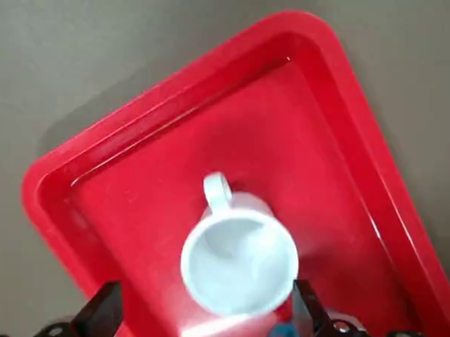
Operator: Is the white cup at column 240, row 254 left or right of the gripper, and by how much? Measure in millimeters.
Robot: 20 millimeters to the right
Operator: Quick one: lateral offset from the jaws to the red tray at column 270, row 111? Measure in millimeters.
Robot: 44 millimeters to the right
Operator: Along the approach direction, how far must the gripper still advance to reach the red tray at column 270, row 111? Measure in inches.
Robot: 3.5 inches
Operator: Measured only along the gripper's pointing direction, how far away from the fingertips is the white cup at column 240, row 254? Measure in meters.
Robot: 0.072 meters
